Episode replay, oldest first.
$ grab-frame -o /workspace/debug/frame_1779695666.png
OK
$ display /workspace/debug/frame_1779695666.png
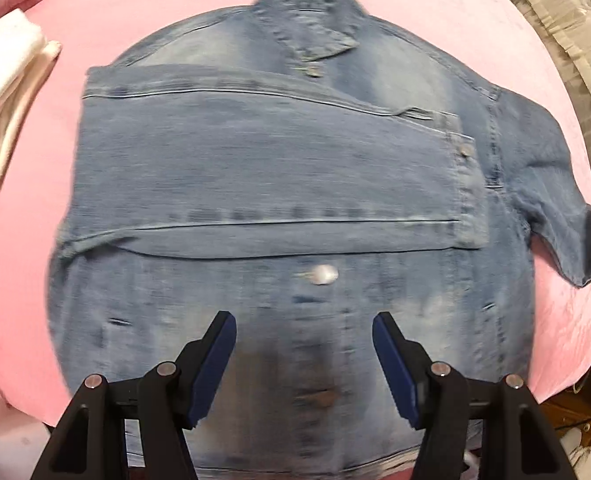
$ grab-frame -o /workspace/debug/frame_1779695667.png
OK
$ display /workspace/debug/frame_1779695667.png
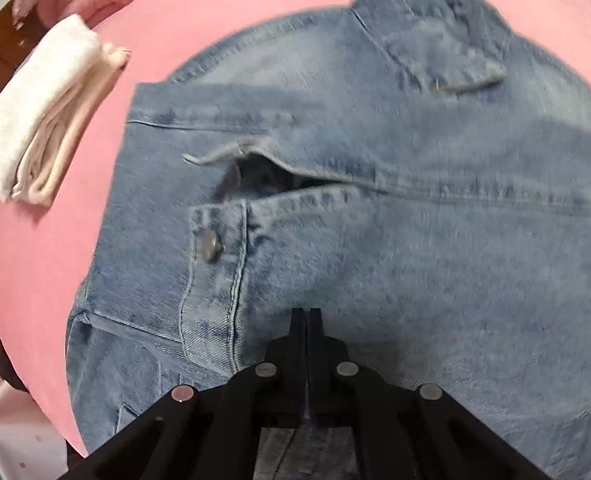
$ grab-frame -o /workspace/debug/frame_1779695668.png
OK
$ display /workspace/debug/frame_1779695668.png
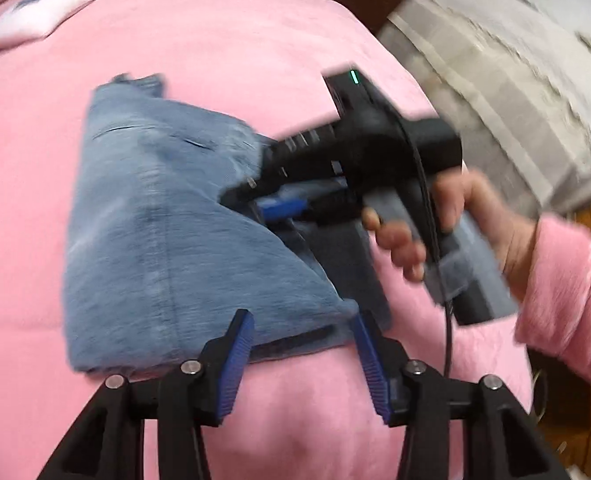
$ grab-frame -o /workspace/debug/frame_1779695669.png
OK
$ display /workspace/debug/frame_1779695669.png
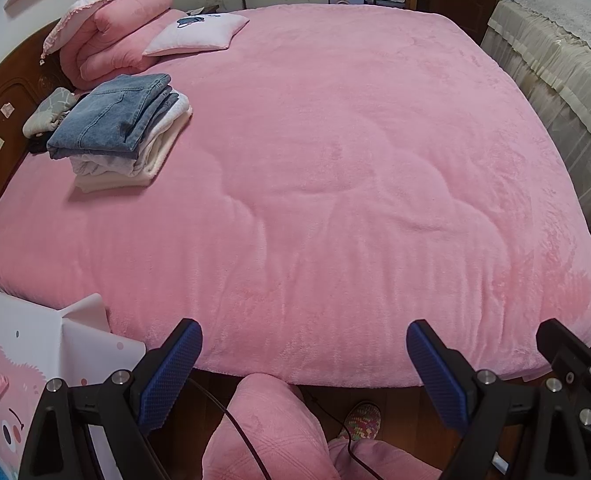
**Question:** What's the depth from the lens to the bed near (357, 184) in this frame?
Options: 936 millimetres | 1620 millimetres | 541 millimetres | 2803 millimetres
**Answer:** 541 millimetres

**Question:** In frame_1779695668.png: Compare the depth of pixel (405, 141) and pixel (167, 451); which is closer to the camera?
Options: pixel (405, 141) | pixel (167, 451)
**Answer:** pixel (167, 451)

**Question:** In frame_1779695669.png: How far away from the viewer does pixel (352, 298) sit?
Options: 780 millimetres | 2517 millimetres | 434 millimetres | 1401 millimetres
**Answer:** 434 millimetres

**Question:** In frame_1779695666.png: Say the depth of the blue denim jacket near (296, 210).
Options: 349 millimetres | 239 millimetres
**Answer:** 239 millimetres

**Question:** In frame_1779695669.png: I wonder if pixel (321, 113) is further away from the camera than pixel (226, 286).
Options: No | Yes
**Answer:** Yes

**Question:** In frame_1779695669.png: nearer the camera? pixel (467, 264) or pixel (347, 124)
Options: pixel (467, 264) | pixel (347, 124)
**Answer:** pixel (467, 264)

